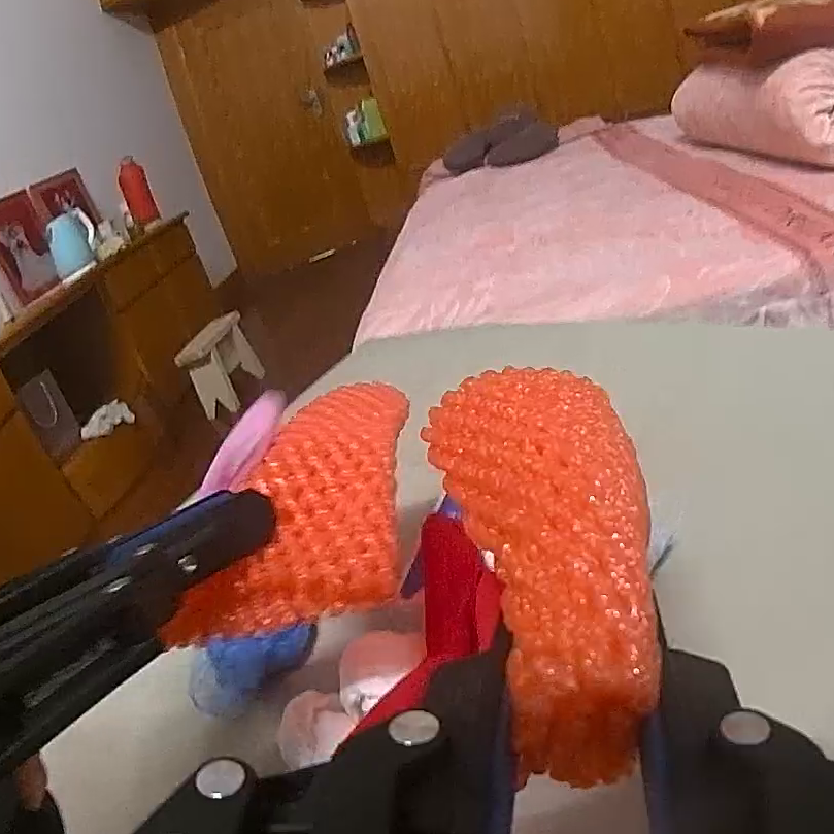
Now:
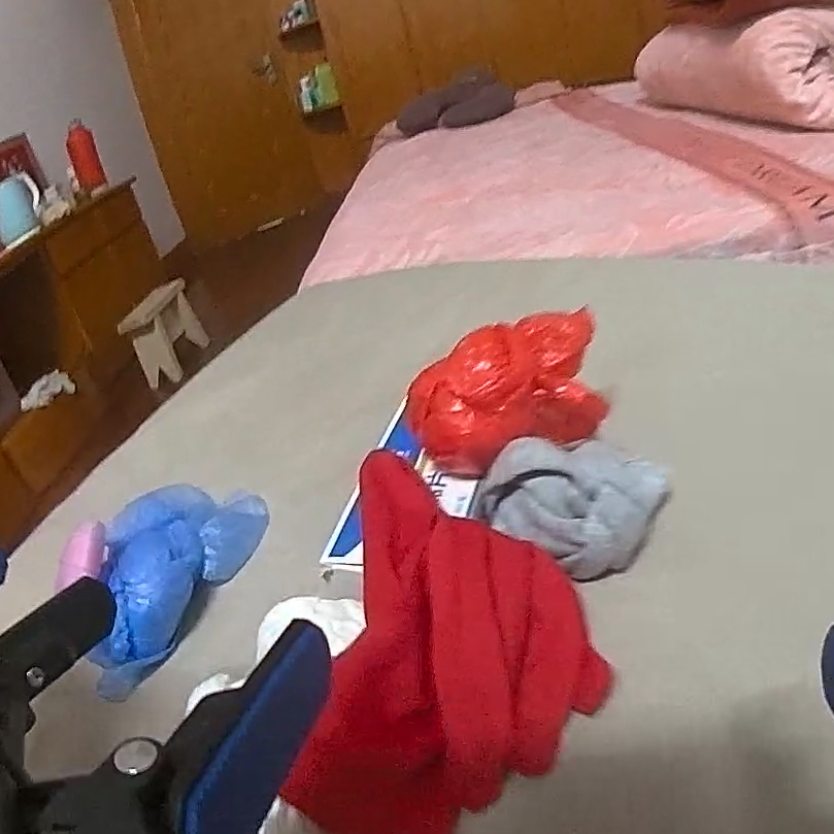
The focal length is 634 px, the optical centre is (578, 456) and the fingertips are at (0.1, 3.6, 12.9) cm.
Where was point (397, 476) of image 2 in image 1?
[451, 535]
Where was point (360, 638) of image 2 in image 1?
[422, 668]
